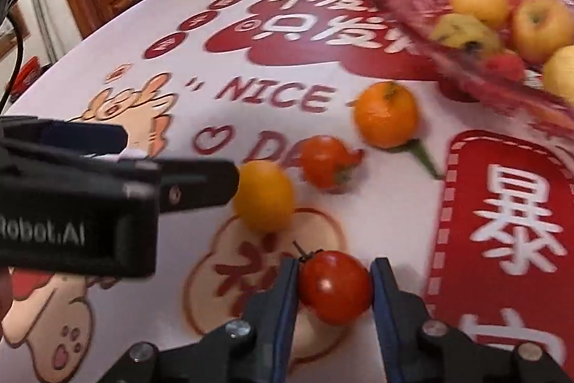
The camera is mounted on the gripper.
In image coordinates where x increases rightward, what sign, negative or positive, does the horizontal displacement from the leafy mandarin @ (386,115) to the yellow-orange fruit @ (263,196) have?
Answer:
negative
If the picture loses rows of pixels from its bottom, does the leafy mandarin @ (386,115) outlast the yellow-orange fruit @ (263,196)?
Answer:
yes
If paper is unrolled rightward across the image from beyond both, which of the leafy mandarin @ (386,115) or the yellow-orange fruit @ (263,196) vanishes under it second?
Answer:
the leafy mandarin
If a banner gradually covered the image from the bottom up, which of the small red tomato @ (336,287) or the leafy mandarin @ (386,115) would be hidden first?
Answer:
the small red tomato
